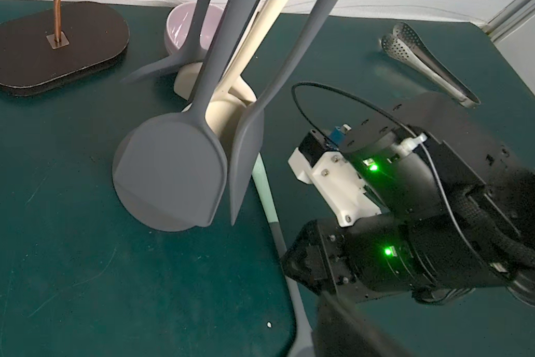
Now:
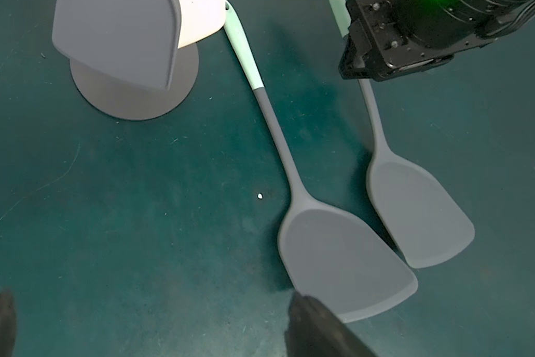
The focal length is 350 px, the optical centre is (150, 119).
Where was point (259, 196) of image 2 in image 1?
[269, 324]
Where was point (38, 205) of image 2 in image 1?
[73, 300]
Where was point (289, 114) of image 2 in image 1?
hidden
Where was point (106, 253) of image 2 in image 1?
out of view
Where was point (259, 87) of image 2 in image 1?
[274, 221]
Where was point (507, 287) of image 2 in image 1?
out of view
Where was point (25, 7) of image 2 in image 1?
[83, 113]
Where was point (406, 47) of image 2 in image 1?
moved
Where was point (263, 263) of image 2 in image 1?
out of view
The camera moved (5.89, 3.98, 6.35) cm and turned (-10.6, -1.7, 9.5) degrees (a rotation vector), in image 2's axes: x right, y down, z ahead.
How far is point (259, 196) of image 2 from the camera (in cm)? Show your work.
Match in image 1: (269, 324)
Lens distortion: small, but non-square pixels can throw off triangulation
Estimated depth: about 32.9 cm
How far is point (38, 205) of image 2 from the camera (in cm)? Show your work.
Match in image 1: (73, 300)
Lens distortion: small, but non-square pixels can throw off triangulation
Estimated depth: about 31.8 cm
